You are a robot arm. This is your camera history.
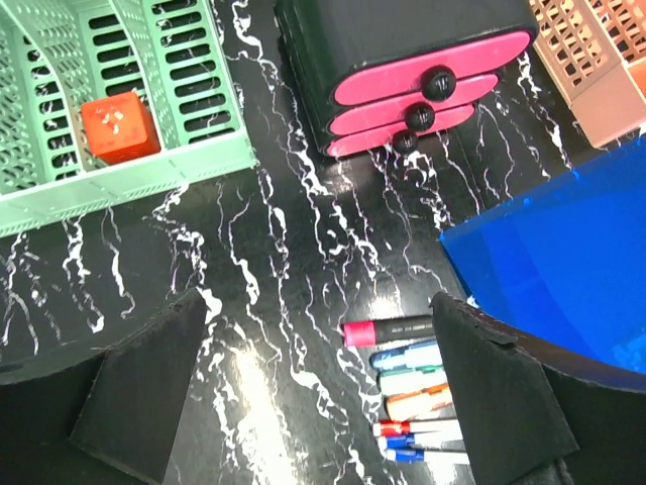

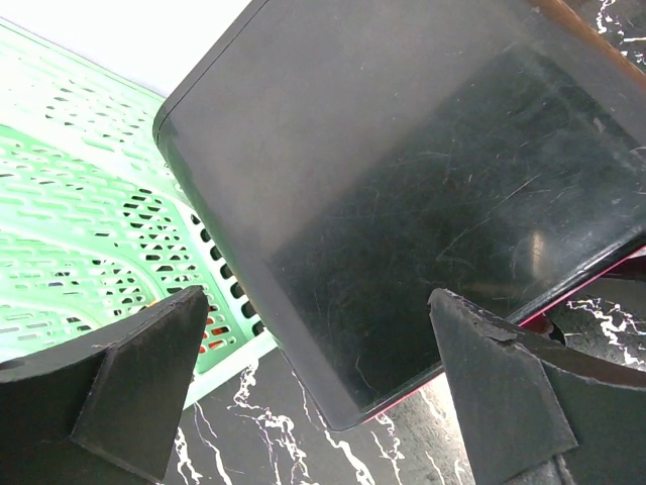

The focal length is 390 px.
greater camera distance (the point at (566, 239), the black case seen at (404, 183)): the black case seen at (404, 183)
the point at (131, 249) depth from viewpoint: 35 centimeters
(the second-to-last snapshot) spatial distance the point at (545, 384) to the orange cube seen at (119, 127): 45 centimeters
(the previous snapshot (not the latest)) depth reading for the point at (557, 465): 7 centimeters
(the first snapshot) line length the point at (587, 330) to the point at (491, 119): 28 centimeters
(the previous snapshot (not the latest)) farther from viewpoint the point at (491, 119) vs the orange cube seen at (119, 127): the point at (491, 119)
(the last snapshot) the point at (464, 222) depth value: 15 centimeters
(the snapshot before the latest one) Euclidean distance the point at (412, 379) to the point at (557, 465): 39 centimeters
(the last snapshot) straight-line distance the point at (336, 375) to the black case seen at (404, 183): 9 centimeters
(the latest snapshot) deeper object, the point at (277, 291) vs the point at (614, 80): the point at (277, 291)
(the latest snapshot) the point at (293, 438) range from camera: 38 centimeters
